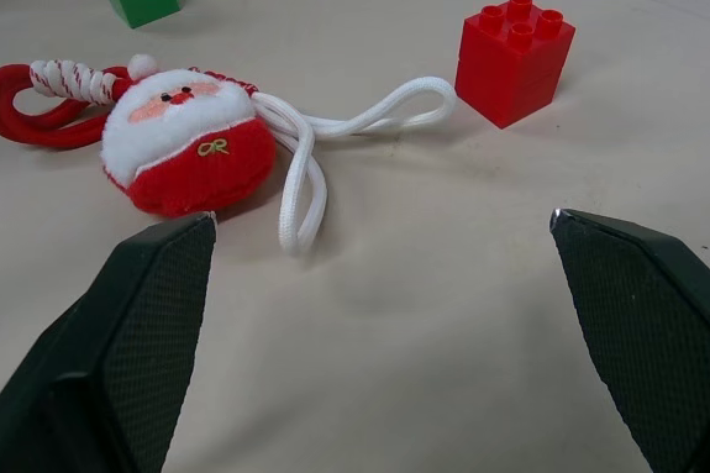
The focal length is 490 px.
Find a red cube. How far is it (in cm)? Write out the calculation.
Position in the image: (515, 43)
Endpoints: (461, 44), (558, 76)
Size in the image = √((558 - 461)² + (76 - 44)²) = 102 px
Physical size ≈ 3.9 cm
Distance = focal length · physical size / size in the image = 490 · 3.9 / 102 = 18.7 cm
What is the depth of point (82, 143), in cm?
20.1
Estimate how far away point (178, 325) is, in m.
0.079
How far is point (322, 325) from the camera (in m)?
0.136
